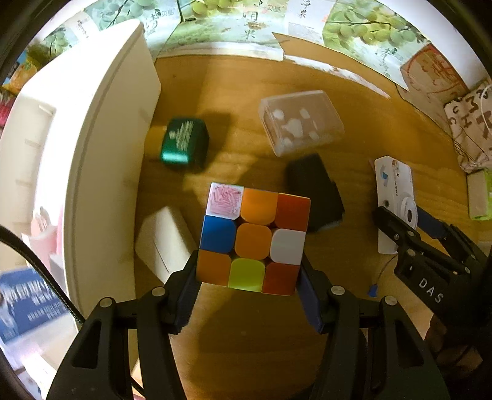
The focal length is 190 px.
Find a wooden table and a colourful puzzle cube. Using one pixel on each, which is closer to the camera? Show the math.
Wooden table: at (246, 338), depth ~ 13.8 cm
Colourful puzzle cube: at (253, 238), depth ~ 9.0 cm
Compare the depths: 9.0 < 13.8
Closer to the camera: colourful puzzle cube
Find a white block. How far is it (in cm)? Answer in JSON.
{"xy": [162, 242], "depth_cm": 11.7}
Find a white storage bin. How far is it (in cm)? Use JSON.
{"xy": [101, 160], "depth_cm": 8.5}
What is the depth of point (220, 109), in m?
0.15
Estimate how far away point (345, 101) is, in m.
0.16
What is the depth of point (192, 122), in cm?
11.2
